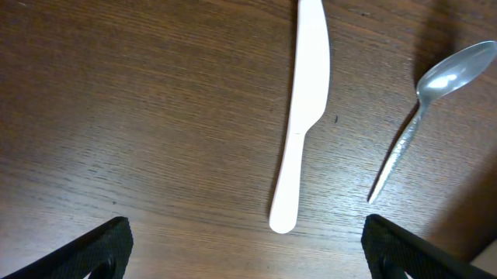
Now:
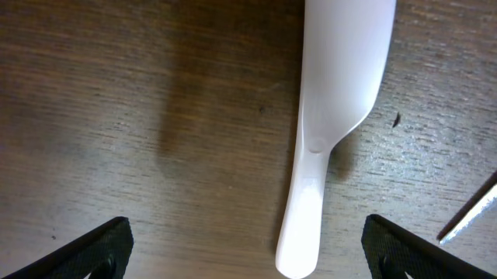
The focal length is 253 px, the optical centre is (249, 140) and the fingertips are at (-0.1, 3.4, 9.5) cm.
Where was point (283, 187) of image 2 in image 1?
[278, 160]
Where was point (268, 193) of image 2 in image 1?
[269, 164]
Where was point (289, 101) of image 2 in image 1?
[284, 106]
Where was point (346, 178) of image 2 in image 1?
[313, 154]
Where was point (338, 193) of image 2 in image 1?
[309, 165]
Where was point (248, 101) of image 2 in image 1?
[264, 106]
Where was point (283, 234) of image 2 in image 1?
[275, 196]
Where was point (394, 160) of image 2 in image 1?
[337, 143]
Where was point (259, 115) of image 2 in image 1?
[270, 114]
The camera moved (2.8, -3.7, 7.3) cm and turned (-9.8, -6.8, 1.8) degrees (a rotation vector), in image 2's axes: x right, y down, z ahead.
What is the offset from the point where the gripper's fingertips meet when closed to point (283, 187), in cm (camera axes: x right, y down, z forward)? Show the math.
Same point in image 1: (278, 160)
Lens distortion: small
With the camera's turn undone = (278, 160) rotated by (9.8, 6.8, -1.8) degrees = (309, 115)
Disparity in y = 115 - 187 = -72 px
Pixels from centre = 115 - 140 = -25 px
Depth = (focal length * move down - pixels from centre * move ahead) / disparity = (253 * (-3.7) - (-25) * 7.3) / (-72) = (-936.1 - (-182.5)) / (-72) = -753.6 / (-72) = 10.5 cm
Right of the camera = (x - centre x) * depth / focal length = (283 - 249) * 10.5 / 253 = 1.4 cm
Down from the camera = (y - centre y) * depth / focal length = (187 - 140) * 10.5 / 253 = 2.0 cm
Offset = (right, down, depth) - fingertips = (1.4, 2.0, 10.5) - (-0.1, 3.4, 9.5) = (1.5, -1.4, 1.0) cm
Would the fingertips close on that exact spot? maybe
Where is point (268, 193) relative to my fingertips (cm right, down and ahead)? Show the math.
Same point in image 1: (269, 164)
Lens distortion: small
With the camera's turn undone = (269, 164) rotated by (9.8, 6.8, -1.8) degrees = (300, 119)
Disparity in y = 119 - 193 = -74 px
Pixels from centre = 119 - 140 = -21 px
Depth = (focal length * move down - pixels from centre * move ahead) / disparity = (253 * (-3.7) - (-21) * 7.3) / (-74) = (-936.1 - (-153.3)) / (-74) = -782.8 / (-74) = 10.6 cm
Right of the camera = (x - centre x) * depth / focal length = (268 - 249) * 10.6 / 253 = 0.8 cm
Down from the camera = (y - centre y) * depth / focal length = (193 - 140) * 10.6 / 253 = 2.2 cm
Offset = (right, down, depth) - fingertips = (0.8, 2.2, 10.6) - (-0.1, 3.4, 9.5) = (0.9, -1.2, 1.1) cm
Would the fingertips close on that exact spot? maybe
